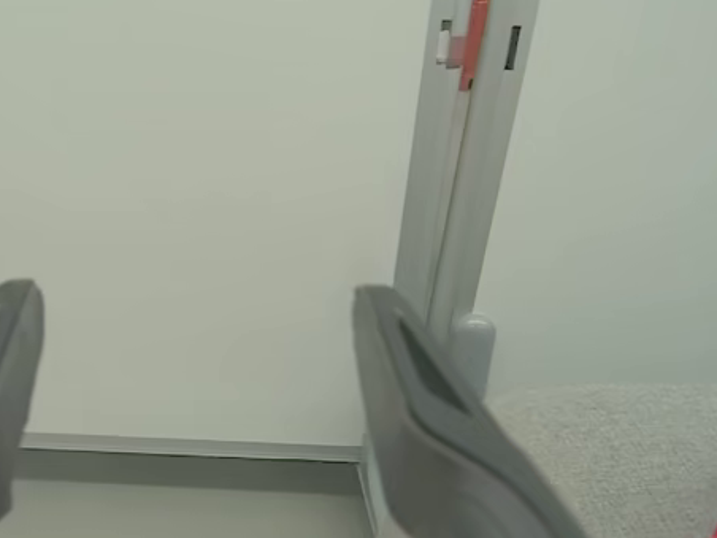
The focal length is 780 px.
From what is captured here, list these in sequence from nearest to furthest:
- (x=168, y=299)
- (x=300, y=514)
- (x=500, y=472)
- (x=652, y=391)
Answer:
(x=500, y=472)
(x=652, y=391)
(x=168, y=299)
(x=300, y=514)

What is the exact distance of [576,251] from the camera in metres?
0.75

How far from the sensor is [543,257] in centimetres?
74.7

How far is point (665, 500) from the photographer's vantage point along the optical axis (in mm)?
388

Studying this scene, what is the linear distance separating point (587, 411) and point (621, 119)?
32.6cm

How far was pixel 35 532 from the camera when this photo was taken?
29.00 inches

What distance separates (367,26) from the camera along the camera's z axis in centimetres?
63.5

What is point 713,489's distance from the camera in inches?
15.47

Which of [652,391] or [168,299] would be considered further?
[168,299]

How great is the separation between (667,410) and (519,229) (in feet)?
0.98

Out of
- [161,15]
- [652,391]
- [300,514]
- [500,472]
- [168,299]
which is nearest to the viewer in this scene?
[500,472]

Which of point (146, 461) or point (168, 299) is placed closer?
point (168, 299)

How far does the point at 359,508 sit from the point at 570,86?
1.517 ft

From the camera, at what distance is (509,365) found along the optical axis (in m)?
0.79

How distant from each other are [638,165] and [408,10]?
239 mm

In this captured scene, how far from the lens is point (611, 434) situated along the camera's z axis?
1.430ft

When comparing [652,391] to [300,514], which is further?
[300,514]

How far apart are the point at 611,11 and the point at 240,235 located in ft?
1.13

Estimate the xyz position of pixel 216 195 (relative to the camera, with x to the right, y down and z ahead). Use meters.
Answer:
(-0.123, -0.063, 0.675)

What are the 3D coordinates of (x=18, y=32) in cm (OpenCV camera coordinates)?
(-27.2, -19.3, 58.4)

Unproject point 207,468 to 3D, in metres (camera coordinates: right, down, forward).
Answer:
(-0.167, 0.224, 0.860)

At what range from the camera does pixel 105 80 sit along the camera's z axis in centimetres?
61.4

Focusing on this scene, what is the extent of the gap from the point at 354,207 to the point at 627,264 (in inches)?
9.76
